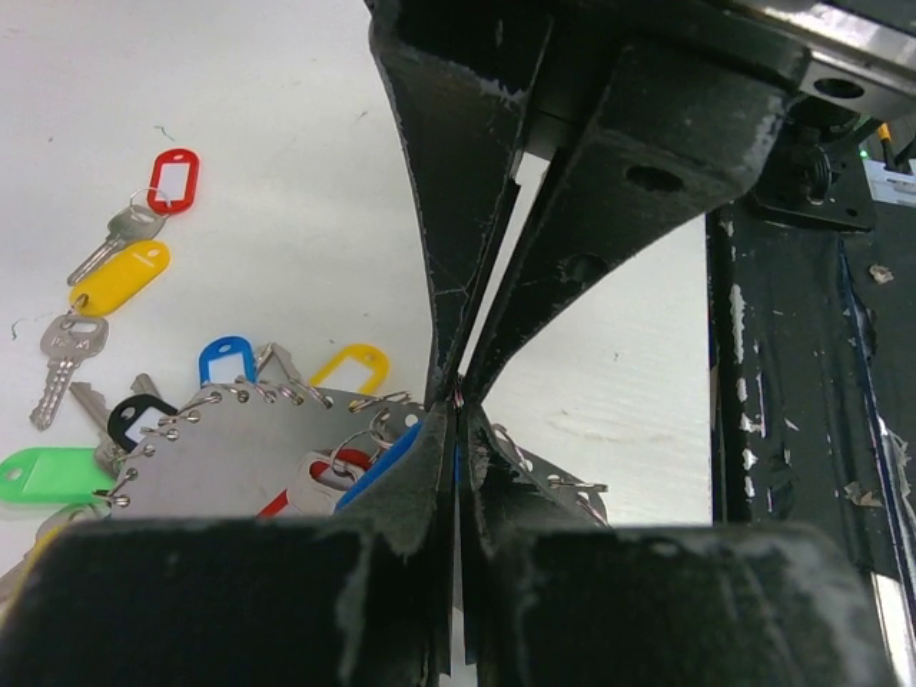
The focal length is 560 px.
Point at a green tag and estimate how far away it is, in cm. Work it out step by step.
Pixel: (36, 475)
Edge pixels: (57, 448), (57, 503)
Size in pixels = 503 - 448 = 55 px
Physical size ~ 2.1 cm
Distance from the camera = focal length * physical size / size in pixels = 560 * 2.1 / 55 = 21.4 cm
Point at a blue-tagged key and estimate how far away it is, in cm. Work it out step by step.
Pixel: (226, 358)
Edge pixels: (199, 362), (254, 357)
Size in pixels = sqrt((254 - 199)**2 + (362 - 357)**2) = 55 px
Physical size ~ 2.3 cm
Distance from the camera = focal length * physical size / size in pixels = 560 * 2.3 / 55 = 23.4 cm
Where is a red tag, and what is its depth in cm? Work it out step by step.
Pixel: (173, 182)
Edge pixels: (150, 178), (195, 184)
Size in pixels = sqrt((195 - 150)**2 + (184 - 178)**2) = 45 px
Physical size ~ 2.4 cm
Distance from the camera = focal length * physical size / size in pixels = 560 * 2.4 / 45 = 29.9 cm
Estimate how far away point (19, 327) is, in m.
0.241
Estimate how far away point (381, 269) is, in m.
0.272
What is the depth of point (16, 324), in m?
0.241
